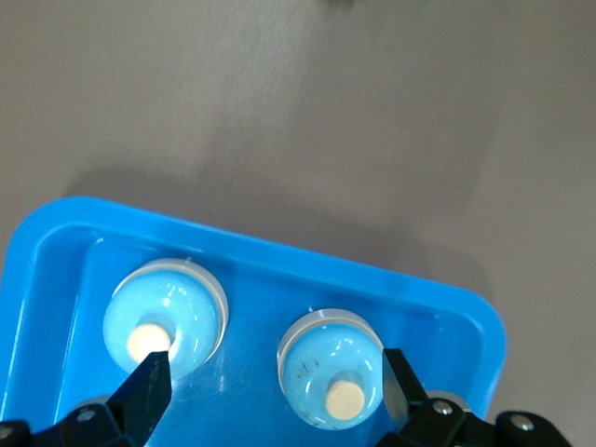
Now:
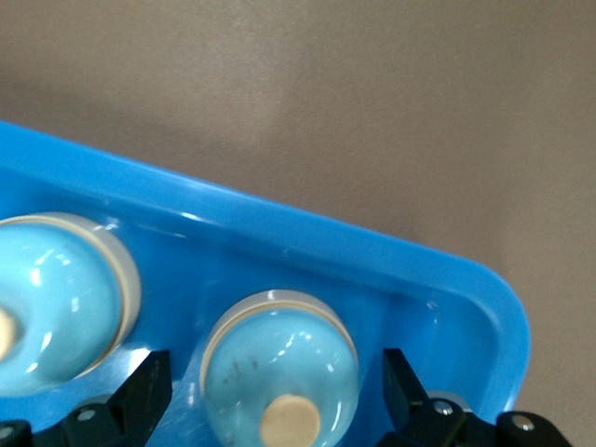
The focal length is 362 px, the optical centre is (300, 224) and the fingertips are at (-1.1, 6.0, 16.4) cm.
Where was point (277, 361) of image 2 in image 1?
[331, 360]
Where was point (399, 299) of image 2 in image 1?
[413, 312]
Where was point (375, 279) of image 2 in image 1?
[395, 301]
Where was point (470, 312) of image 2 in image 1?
[464, 323]
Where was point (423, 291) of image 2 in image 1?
[431, 308]
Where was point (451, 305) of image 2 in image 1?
[451, 318]
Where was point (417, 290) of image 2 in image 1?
[427, 307]
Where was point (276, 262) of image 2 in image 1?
[325, 290]
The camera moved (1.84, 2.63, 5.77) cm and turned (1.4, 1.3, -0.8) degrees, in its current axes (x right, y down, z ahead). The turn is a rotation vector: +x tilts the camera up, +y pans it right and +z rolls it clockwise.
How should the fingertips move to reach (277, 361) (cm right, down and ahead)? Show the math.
Same point in image 1: (331, 360)
Lens distortion: small
With the camera's turn undone = (331, 360) rotated by (-1.4, -1.3, 0.8) degrees = (321, 370)
Shift in x = 321 − 277 = 44 px
Pixels from centre = 321 − 300 = 21 px
Depth = (focal length × move right − pixels from centre × move ahead) / shift = (362 × 1.84 − 21 × 5.77) / 44 = (666.08 − 121.17) / 44 = 544.91 / 44 = 12.4 cm
Right of the camera = (x − centre x) × depth / focal length = (277 − 300) × 12.4 / 362 = -0.8 cm
Down from the camera = (y − centre y) × depth / focal length = (361 − 224) × 12.4 / 362 = 4.7 cm
Offset = (right, down, depth) − fingertips = (-0.8, 4.7, 12.4) − (-1.1, 6.0, 16.4) = (0.3, -1.3, -4.0) cm
Is that point where the fingertips would close? maybe
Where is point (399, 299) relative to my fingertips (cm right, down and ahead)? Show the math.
Same point in image 1: (413, 312)
Lens distortion: small
With the camera's turn undone = (413, 312) rotated by (-1.4, -1.3, 0.8) degrees = (403, 322)
Shift in y = 322 − 299 = 23 px
Pixels from centre = 322 − 224 = 98 px
Depth = (focal length × move down − pixels from centre × move ahead) / shift = (362 × 2.63 − 98 × 5.77) / 23 = (952.06 − 565.46) / 23 = 386.6 / 23 = 16.8 cm
Right of the camera = (x − centre x) × depth / focal length = (399 − 300) × 16.8 / 362 = 4.6 cm
Down from the camera = (y − centre y) × depth / focal length = (299 − 224) × 16.8 / 362 = 3.5 cm
Offset = (right, down, depth) − fingertips = (4.6, 3.5, 16.8) − (-1.1, 6.0, 16.4) = (5.7, -2.5, 0.4) cm
Is that point where the fingertips would close? no
